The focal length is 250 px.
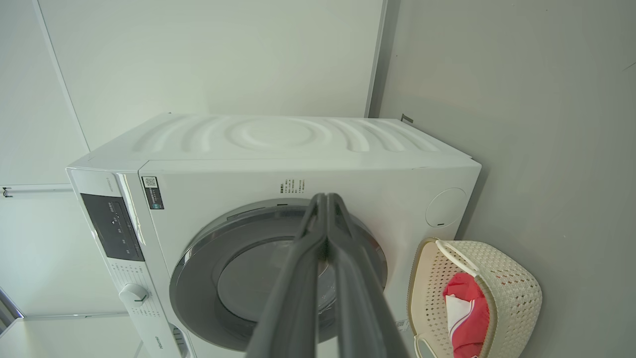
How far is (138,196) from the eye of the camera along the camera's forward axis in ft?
1.163

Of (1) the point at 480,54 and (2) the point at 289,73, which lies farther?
(2) the point at 289,73

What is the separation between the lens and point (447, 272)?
0.511 metres

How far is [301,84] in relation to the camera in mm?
844

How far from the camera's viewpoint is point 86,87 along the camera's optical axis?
0.737 meters

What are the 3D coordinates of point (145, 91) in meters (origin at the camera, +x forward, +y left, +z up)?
(0.775, 0.551, 0.279)

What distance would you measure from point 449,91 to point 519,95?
0.555 feet

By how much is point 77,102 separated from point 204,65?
0.427 metres

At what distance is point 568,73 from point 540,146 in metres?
0.103

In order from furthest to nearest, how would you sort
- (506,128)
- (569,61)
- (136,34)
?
(136,34) > (506,128) > (569,61)

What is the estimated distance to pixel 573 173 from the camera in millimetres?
307

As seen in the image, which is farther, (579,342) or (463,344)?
(463,344)

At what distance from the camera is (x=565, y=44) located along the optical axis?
12.19 inches

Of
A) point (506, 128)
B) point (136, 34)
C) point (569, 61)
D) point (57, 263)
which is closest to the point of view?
point (569, 61)

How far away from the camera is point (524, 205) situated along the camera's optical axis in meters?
0.383

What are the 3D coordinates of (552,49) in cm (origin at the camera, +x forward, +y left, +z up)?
(32.8, -33.4, 18.2)

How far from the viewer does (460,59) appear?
1.641 ft

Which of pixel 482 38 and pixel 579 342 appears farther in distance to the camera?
pixel 482 38

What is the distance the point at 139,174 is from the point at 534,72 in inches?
23.63

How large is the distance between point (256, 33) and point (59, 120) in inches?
27.74

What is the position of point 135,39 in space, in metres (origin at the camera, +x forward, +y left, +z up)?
(0.708, 0.542, 0.414)

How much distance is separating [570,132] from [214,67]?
0.861 metres

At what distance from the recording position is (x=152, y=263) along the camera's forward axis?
40.4 centimetres
